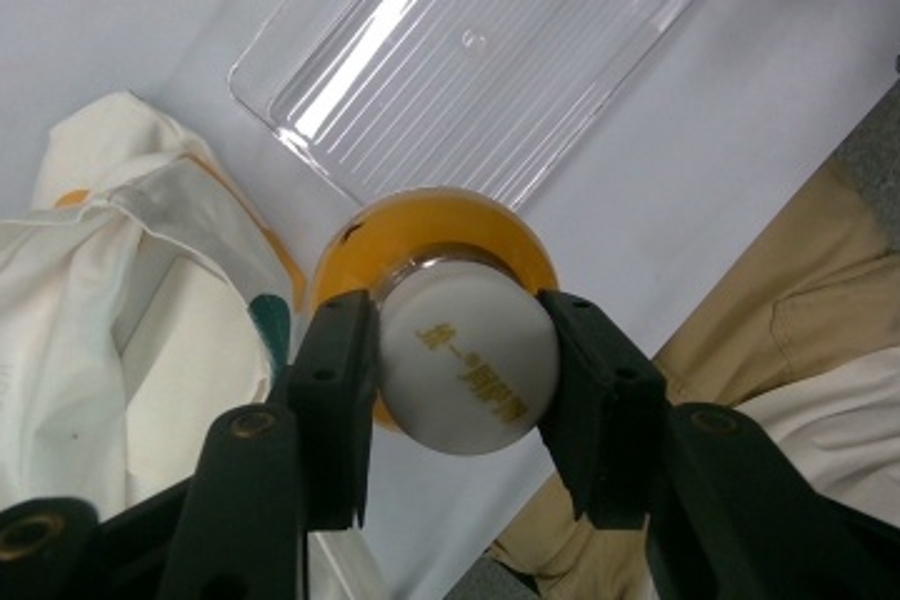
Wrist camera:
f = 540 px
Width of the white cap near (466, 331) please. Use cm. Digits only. 2.9
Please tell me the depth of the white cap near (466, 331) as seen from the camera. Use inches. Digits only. 3.5
